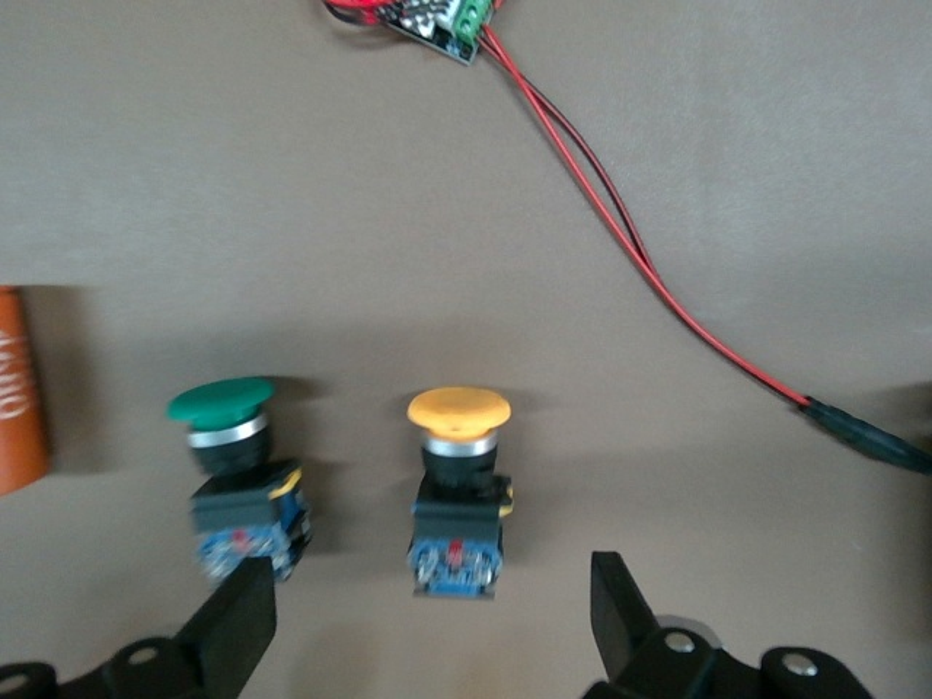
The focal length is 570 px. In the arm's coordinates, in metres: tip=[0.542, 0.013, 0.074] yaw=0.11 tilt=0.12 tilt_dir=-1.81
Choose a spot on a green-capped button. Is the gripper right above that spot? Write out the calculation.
Green-capped button: at (214, 407)
Going straight down, the gripper lands at: (448, 497)
Error right in the image ~ -0.085 m
Error up in the image ~ 0.036 m
Image right, in the arm's axes = (cos(yaw), sin(yaw)) = (cos(0.11), sin(0.11)) = (0.994, 0.110)
Image up, in the arm's axes = (-sin(yaw), cos(yaw)) = (-0.110, 0.994)
Move = error right * image right + error up * image up = -0.085 * (0.994, 0.110) + 0.036 * (-0.110, 0.994) = (-0.088, 0.026) m
Goal = tip + move = (0.542, 0.013) + (-0.088, 0.026) = (0.454, 0.039) m
Length of the move = sqrt((-0.088)**2 + 0.026**2) = 0.092 m
Lined up (within 0.02 m)? 0.092 >= 0.02, so no
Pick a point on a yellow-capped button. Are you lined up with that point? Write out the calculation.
Yellow-capped button: at (457, 414)
Going straight down, the gripper lands at: (448, 497)
Error right in the image ~ 0.005 m
Error up in the image ~ 0.033 m
Image right, in the arm's axes = (cos(yaw), sin(yaw)) = (cos(0.11), sin(0.11)) = (0.994, 0.110)
Image up, in the arm's axes = (-sin(yaw), cos(yaw)) = (-0.110, 0.994)
Move = error right * image right + error up * image up = 0.005 * (0.994, 0.110) + 0.033 * (-0.110, 0.994) = (0.001, 0.033) m
Goal = tip + move = (0.542, 0.013) + (0.001, 0.033) = (0.543, 0.046) m
Length of the move = sqrt(0.001**2 + 0.033**2) = 0.033 m
Lined up (within 0.02 m)? 0.033 >= 0.02, so no
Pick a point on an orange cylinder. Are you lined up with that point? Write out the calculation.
Orange cylinder: at (24, 450)
Going straight down, the gripper lands at: (448, 497)
Error right in the image ~ -0.167 m
Error up in the image ~ 0.016 m
Image right, in the arm's axes = (cos(yaw), sin(yaw)) = (cos(0.11), sin(0.11)) = (0.994, 0.110)
Image up, in the arm's axes = (-sin(yaw), cos(yaw)) = (-0.110, 0.994)
Move = error right * image right + error up * image up = -0.167 * (0.994, 0.110) + 0.016 * (-0.110, 0.994) = (-0.168, -0.002) m
Goal = tip + move = (0.542, 0.013) + (-0.168, -0.002) = (0.374, 0.011) m
Length of the move = sqrt((-0.168)**2 + (-0.002)**2) = 0.168 m
Lined up (within 0.02 m)? 0.168 >= 0.02, so no
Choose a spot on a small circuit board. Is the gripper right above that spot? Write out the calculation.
Small circuit board: at (447, 25)
Going straight down, the gripper lands at: (448, 497)
Error right in the image ~ 0.003 m
Error up in the image ~ 0.170 m
Image right, in the arm's axes = (cos(yaw), sin(yaw)) = (cos(0.11), sin(0.11)) = (0.994, 0.110)
Image up, in the arm's axes = (-sin(yaw), cos(yaw)) = (-0.110, 0.994)
Move = error right * image right + error up * image up = 0.003 * (0.994, 0.110) + 0.170 * (-0.110, 0.994) = (-0.016, 0.169) m
Goal = tip + move = (0.542, 0.013) + (-0.016, 0.169) = (0.526, 0.182) m
Length of the move = sqrt((-0.016)**2 + 0.169**2) = 0.170 m
Lined up (within 0.02 m)? 0.170 >= 0.02, so no
